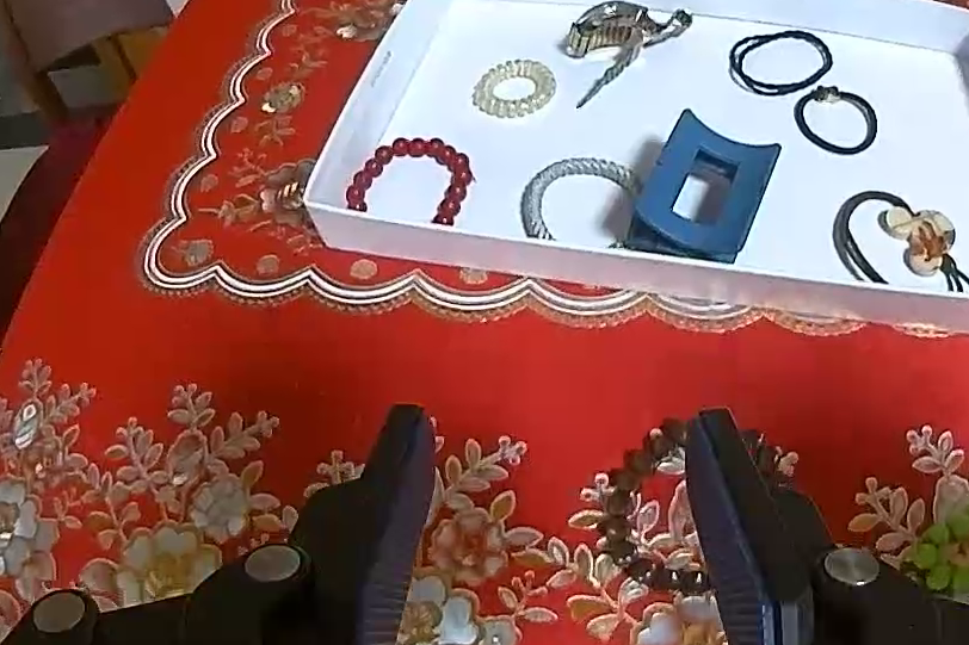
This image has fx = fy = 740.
Tell me the width of the blue clip in the real world. I need it in centimeters. A rough figure will do. Digits only. -> 5
closer to camera: the blue clip or the shallow white cardboard tray? -> blue clip
